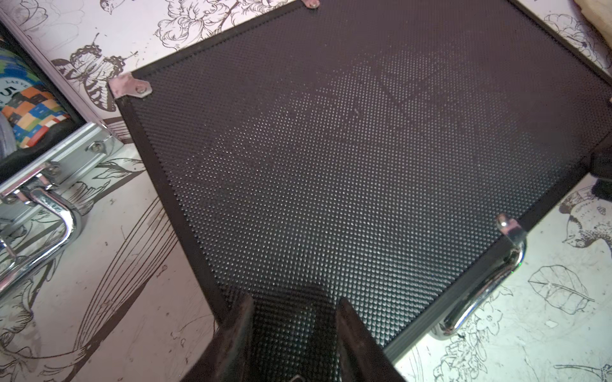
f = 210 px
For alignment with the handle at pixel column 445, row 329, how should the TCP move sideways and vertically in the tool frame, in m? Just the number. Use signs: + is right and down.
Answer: [+0.108, +0.068]
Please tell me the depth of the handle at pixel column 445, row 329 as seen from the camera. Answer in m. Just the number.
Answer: 0.155
